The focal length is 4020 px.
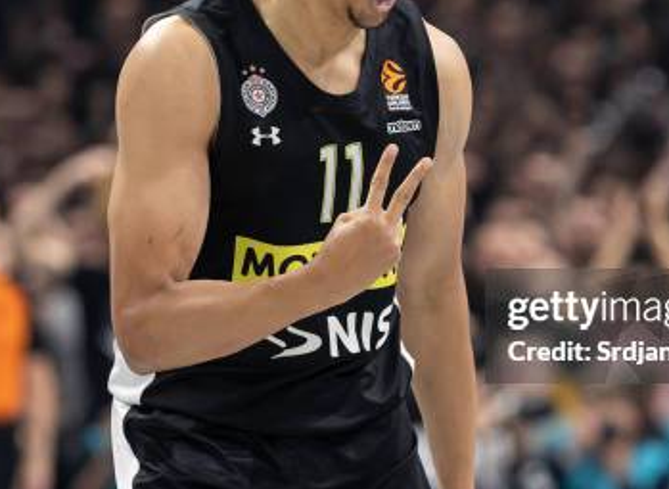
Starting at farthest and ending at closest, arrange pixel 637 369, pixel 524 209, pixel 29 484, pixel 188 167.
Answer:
pixel 524 209 > pixel 29 484 > pixel 637 369 > pixel 188 167

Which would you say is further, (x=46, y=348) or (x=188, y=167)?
(x=46, y=348)

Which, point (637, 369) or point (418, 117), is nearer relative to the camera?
point (418, 117)

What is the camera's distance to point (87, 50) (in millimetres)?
24394

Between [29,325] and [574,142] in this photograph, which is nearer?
[29,325]

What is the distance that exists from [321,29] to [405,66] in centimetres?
27

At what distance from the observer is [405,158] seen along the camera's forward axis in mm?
7521

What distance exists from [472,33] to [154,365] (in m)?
17.7

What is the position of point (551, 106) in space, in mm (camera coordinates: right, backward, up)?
(1256, -23306, 800)

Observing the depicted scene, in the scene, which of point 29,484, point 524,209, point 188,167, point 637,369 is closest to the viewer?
point 188,167

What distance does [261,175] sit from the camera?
23.8 ft

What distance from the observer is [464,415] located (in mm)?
8051

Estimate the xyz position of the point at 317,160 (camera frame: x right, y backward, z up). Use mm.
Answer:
(-31, -7331, 154)

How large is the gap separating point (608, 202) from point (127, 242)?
40.6 ft

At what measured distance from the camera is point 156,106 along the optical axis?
7040 mm

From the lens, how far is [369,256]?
6.64 metres

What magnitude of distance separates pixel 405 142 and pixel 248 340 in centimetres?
84

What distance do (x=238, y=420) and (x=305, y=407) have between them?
5.6 inches

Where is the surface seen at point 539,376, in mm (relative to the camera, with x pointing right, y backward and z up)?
(540, -10587, -348)

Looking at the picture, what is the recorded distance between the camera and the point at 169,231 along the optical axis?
6953 millimetres

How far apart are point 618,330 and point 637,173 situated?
10563 mm

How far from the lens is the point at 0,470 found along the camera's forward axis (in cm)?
1663

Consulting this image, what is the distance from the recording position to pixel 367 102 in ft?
24.5
